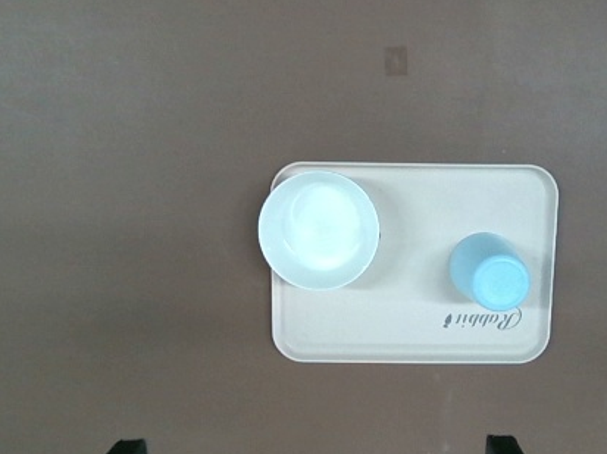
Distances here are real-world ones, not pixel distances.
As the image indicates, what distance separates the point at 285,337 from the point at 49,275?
26.8cm

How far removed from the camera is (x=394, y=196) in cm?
60.5

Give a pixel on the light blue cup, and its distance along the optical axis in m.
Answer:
(488, 272), 0.524 m

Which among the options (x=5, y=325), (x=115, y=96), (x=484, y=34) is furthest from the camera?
(x=5, y=325)

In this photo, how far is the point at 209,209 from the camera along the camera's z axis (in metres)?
0.624

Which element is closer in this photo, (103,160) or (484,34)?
(484,34)

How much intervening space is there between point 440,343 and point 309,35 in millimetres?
359

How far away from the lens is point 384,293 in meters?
0.620

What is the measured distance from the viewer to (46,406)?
66.9 centimetres

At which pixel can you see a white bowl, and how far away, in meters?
(318,231), 0.601 meters

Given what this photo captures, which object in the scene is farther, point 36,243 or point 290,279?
point 36,243

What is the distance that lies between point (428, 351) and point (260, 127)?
0.306 m

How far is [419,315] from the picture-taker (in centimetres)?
62.0

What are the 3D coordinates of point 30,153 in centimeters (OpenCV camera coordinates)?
(-28.9, -7.8, 63.2)

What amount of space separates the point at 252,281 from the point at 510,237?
286mm

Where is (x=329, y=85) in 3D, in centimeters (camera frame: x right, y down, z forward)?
(2.9, -14.7, 59.6)

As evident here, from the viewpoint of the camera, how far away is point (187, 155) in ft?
2.028

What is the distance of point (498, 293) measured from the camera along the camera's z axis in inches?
20.66

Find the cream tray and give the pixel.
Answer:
(528, 329)

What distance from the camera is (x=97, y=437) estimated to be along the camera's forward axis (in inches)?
26.34
